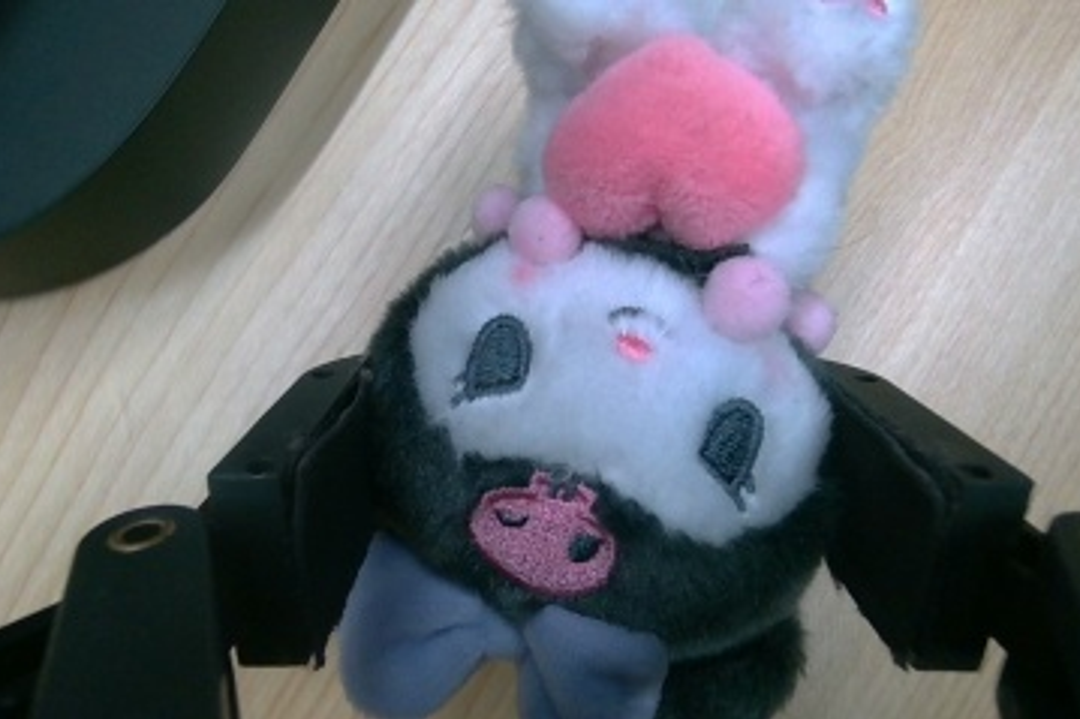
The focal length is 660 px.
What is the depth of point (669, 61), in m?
0.066
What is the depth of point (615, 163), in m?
0.068
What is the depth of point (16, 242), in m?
0.119
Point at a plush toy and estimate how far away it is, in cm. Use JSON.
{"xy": [600, 410], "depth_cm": 6.8}
